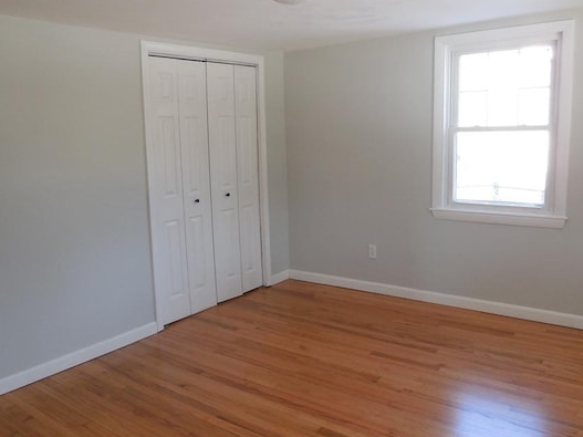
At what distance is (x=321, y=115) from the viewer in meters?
4.74

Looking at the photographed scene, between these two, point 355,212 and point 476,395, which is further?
point 355,212

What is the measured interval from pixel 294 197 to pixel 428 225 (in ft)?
4.60

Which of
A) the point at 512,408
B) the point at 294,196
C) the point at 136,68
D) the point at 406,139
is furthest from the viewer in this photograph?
the point at 294,196

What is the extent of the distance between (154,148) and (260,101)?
51.3 inches

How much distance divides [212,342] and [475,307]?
7.04ft

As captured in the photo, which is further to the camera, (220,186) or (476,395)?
(220,186)

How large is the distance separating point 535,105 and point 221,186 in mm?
2593

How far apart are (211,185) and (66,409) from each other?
6.94 feet

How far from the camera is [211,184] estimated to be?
432 centimetres

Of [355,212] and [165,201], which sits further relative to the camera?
[355,212]

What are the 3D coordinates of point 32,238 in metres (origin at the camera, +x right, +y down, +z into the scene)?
(-1.63, 0.13, 3.10)

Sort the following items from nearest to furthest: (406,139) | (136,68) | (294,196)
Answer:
(136,68)
(406,139)
(294,196)

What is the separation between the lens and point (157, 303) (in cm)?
391

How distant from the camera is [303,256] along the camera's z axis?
16.8ft

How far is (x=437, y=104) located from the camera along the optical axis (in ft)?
13.4

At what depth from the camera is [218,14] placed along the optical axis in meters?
3.18

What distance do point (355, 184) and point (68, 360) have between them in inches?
109

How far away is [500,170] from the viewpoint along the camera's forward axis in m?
3.96

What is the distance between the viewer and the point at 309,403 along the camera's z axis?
2843mm

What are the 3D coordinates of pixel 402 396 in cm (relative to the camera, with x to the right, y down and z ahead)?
(63, 102, 288)

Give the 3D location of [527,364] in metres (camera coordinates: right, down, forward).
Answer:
(1.49, 0.92, 3.22)

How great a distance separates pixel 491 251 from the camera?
402cm
